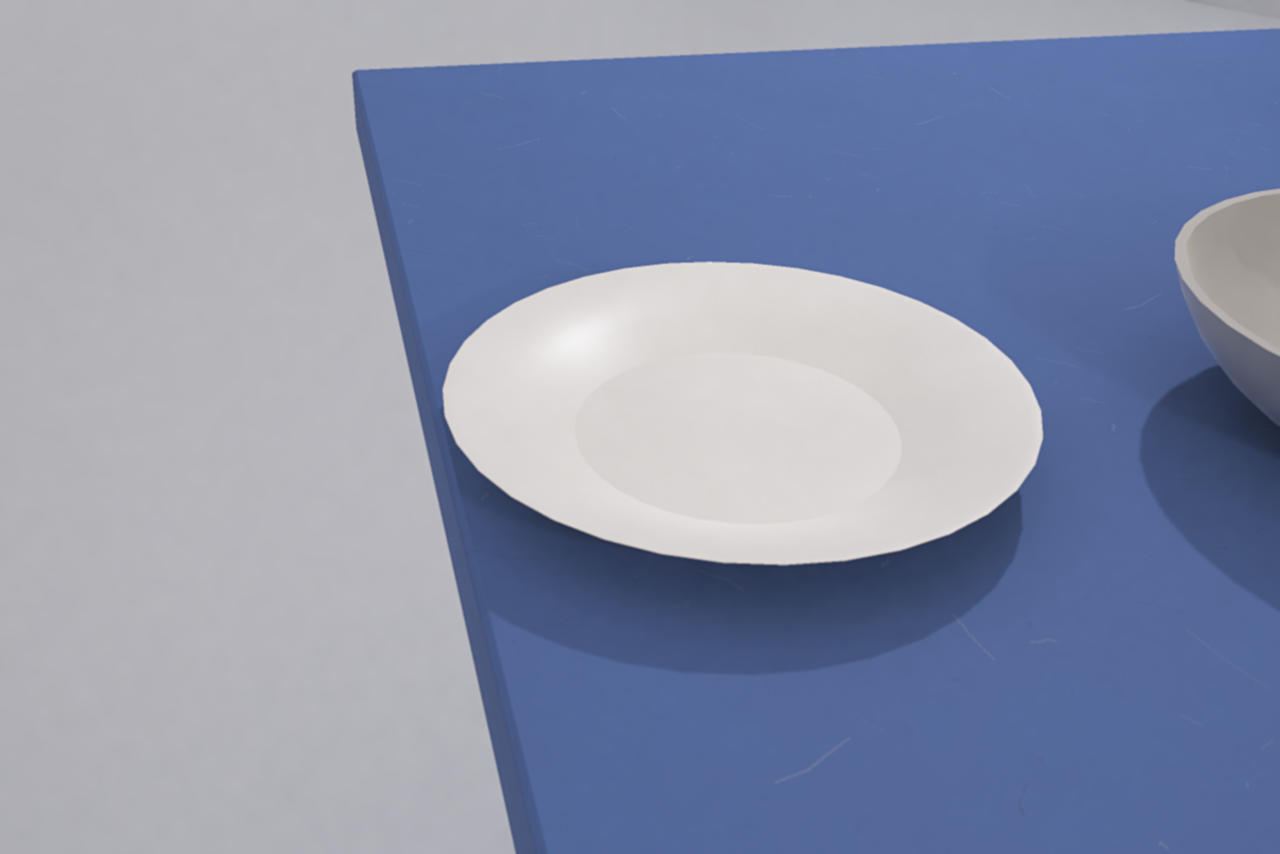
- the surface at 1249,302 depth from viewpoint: 43.0 cm
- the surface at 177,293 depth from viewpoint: 185.5 cm
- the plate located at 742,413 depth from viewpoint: 39.3 cm
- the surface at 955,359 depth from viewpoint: 40.2 cm
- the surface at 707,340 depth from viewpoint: 42.4 cm
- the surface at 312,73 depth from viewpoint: 262.9 cm
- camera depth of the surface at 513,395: 38.2 cm
